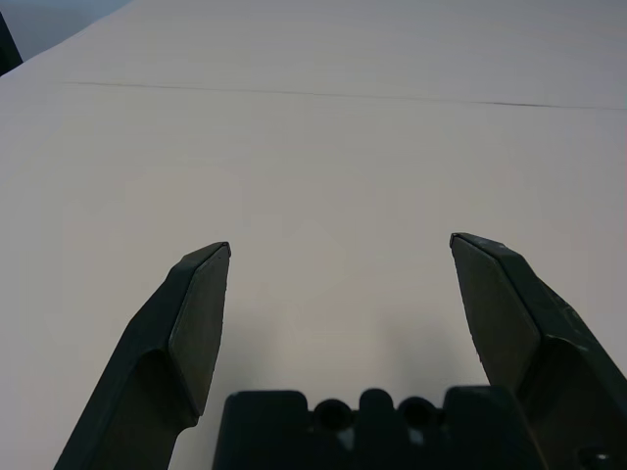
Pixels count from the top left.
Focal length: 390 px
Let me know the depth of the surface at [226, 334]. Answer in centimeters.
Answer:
Roughly 17.6 centimeters from the viewpoint.
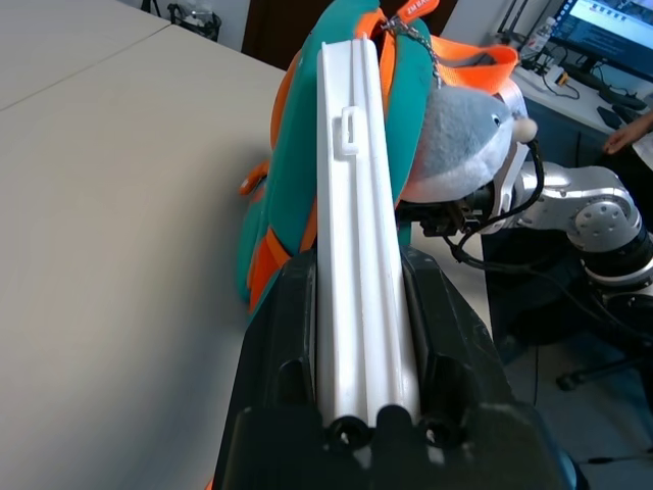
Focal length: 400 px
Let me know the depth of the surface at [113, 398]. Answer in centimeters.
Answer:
Roughly 27.1 centimeters from the viewpoint.
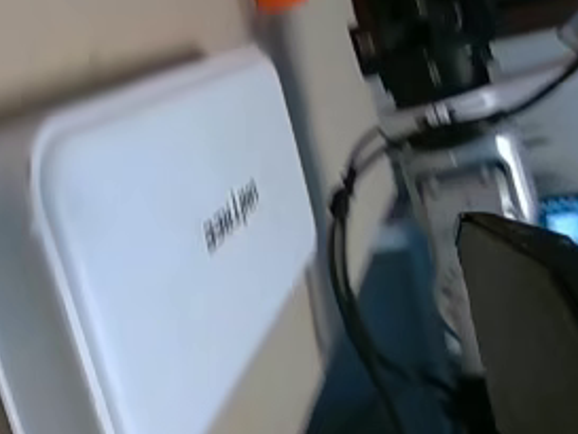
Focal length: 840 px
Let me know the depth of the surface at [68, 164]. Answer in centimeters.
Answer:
Roughly 16.9 centimeters from the viewpoint.
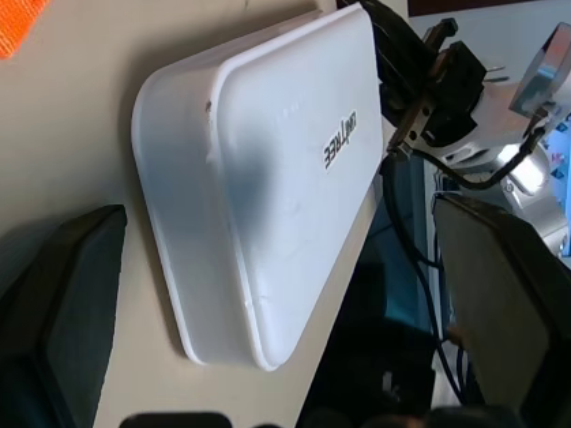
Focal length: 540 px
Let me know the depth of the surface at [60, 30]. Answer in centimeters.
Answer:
Roughly 10.5 centimeters from the viewpoint.
